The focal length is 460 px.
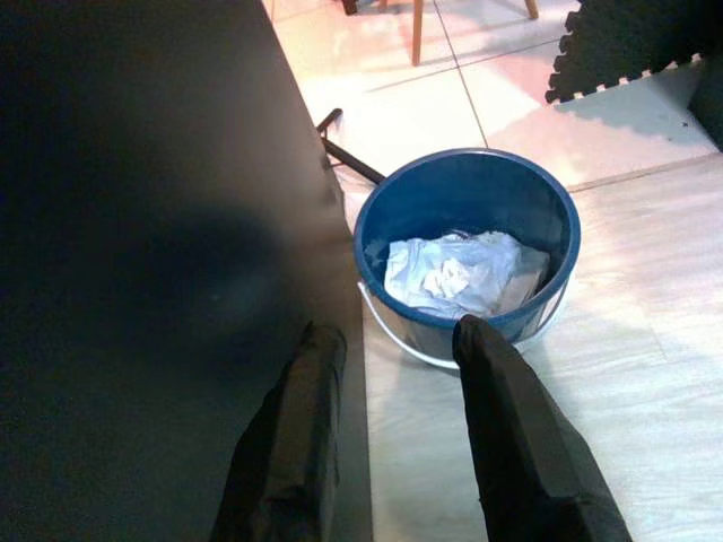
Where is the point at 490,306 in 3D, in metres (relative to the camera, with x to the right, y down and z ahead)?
(0.188, 0.060, 0.702)

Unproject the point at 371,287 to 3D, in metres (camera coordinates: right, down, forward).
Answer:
(0.005, 0.025, 0.591)

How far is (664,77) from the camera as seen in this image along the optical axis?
39.87 inches

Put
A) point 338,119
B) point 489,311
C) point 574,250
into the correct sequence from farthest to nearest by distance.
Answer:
point 338,119, point 489,311, point 574,250

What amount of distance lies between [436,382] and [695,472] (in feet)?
1.215

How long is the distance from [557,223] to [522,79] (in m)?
0.646

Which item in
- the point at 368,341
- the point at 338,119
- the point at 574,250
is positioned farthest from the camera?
the point at 338,119

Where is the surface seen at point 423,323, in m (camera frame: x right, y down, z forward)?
(0.066, 0.067, 0.550)

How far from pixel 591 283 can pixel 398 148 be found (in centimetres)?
52.9

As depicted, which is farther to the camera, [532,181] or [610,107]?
[610,107]

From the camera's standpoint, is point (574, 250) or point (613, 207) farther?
point (613, 207)

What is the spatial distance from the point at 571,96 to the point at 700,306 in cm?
54.2

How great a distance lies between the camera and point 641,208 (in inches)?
33.67

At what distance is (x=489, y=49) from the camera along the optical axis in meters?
1.215

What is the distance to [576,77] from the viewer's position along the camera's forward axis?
97.9 centimetres

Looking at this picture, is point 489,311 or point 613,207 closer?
point 489,311

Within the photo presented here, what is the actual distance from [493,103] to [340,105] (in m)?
0.395

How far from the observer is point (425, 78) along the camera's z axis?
3.965 feet

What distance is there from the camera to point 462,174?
0.708 metres

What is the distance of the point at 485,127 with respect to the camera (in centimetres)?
106.3

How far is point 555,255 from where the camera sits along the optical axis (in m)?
0.636

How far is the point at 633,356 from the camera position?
722mm

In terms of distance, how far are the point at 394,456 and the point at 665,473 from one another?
0.376 metres
